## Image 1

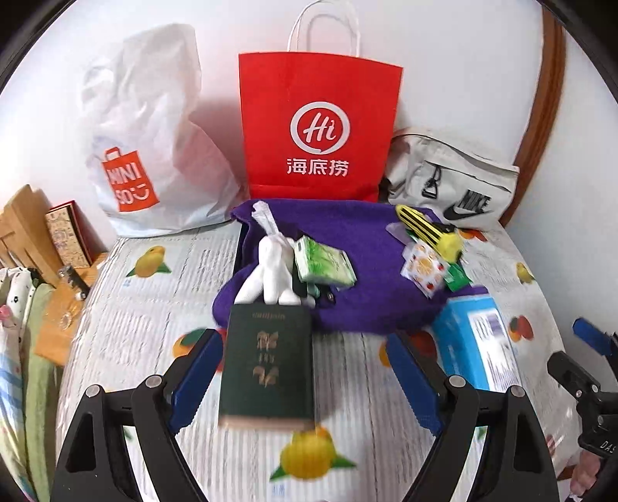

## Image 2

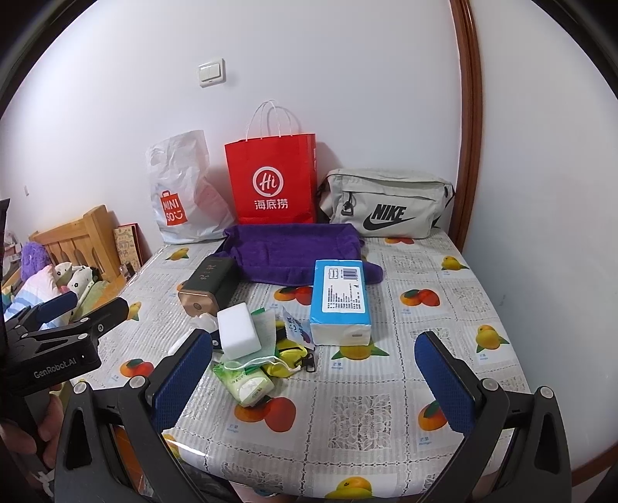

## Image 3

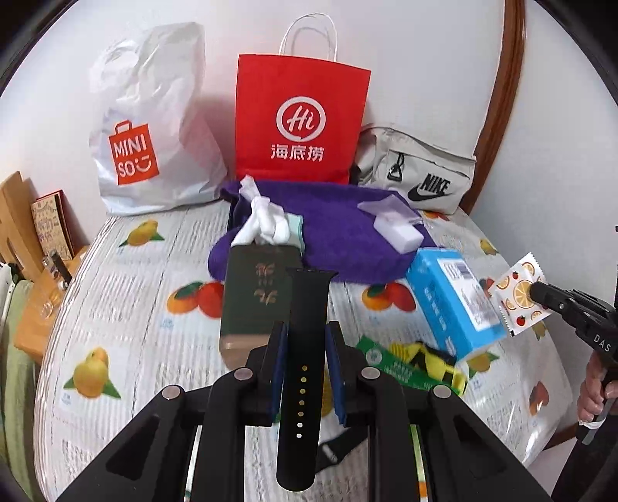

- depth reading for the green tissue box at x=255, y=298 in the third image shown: 20.3 cm
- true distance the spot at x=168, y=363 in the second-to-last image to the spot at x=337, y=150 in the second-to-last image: 70.7 cm
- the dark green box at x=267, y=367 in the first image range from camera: 17.7 cm
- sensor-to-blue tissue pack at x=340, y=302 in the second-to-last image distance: 35.7 cm
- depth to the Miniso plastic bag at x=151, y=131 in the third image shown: 23.9 cm
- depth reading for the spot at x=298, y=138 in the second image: 53.6 cm
